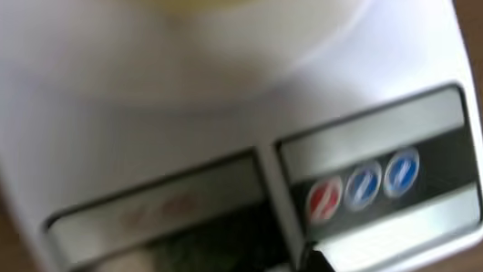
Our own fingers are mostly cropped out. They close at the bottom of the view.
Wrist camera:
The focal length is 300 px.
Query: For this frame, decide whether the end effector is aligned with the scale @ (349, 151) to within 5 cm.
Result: Yes
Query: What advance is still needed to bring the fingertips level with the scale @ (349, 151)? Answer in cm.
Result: Around 1.7 cm
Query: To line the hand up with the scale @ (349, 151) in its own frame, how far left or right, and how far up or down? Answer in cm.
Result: 2.2 cm right, then 3.3 cm up
